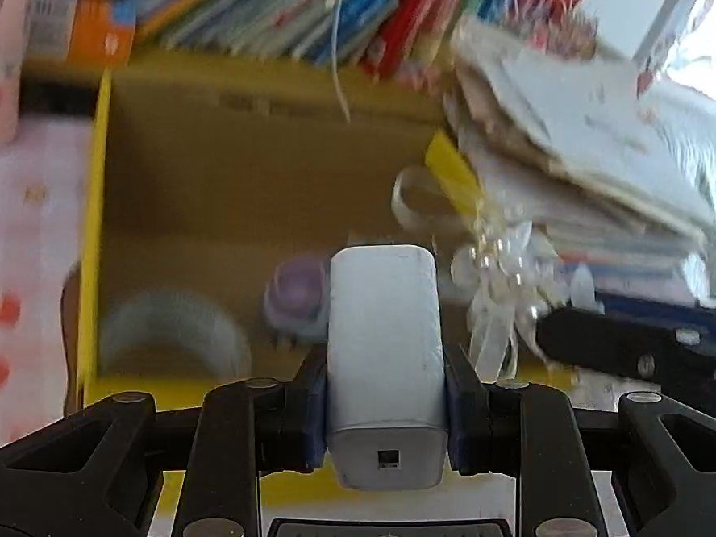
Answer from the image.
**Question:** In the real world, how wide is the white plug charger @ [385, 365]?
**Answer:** I'd put it at 1.0 inches.

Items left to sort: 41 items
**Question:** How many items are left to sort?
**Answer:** There are 41 items left to sort.

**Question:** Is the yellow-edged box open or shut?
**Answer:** The yellow-edged box is open.

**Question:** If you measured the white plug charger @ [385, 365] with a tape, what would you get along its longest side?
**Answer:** It's 2.3 inches long.

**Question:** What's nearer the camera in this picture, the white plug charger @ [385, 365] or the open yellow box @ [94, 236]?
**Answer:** It looks like the white plug charger is nearer.

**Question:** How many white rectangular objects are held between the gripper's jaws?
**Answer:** The gripper is holding one white rectangular object.

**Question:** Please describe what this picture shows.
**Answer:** A black gripper holds a white rectangular object above a yellow-edged box containing a few small items, with books and stacked papers around it.

